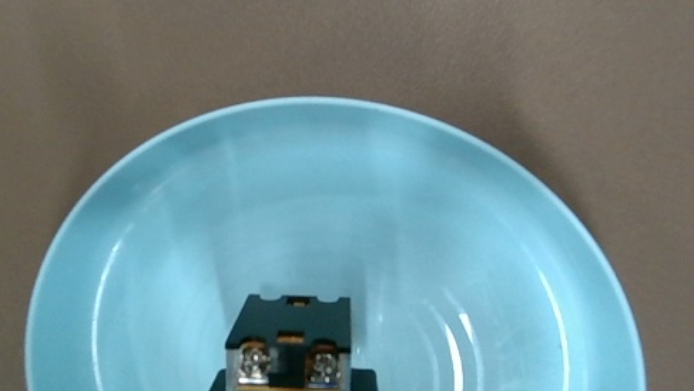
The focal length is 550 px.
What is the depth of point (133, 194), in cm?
16.5
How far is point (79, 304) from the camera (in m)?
0.177
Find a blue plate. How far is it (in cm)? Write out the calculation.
Position in the image: (493, 327)
Edge pixels: (46, 258), (634, 327)
Size in pixels = sqrt((634 - 46)^2 + (327 - 258)^2) = 592 px
Actual size: about 16.7 cm
Depth = focal length * actual size / size in pixels = 550 * 16.7 / 592 = 15.5 cm
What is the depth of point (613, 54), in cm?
15.0
